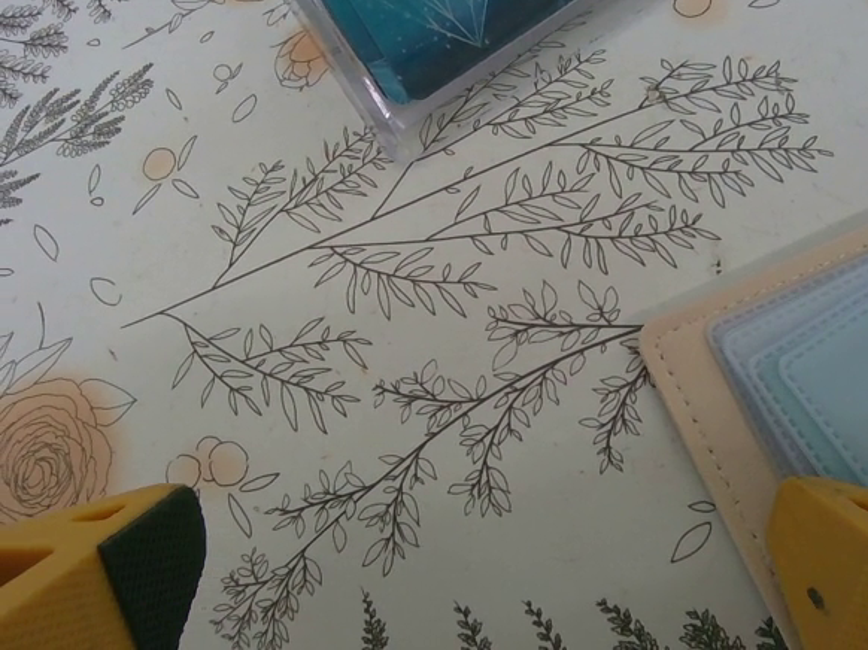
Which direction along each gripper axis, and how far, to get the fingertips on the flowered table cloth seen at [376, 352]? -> 22 mm to the left / 8 mm up / 35 mm forward.
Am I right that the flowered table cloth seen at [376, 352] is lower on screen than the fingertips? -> No.
